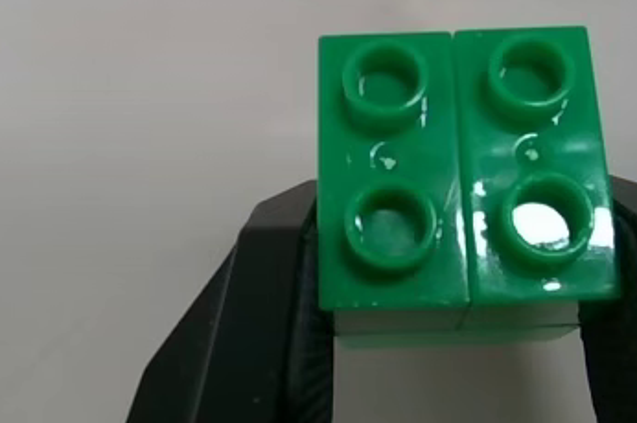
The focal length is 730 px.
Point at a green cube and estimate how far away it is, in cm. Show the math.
Location: (391, 201)
Edges: (319, 186), (459, 181)
Apparent size = sqrt((459 - 319)**2 + (186 - 181)**2) = 140 px
Actual size ~ 1.5 cm
Depth = focal length * actual size / apparent size = 730 * 1.5 / 140 = 7.8 cm
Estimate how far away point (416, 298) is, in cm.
7.5
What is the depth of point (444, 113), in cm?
8.3
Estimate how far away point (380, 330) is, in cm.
8.5
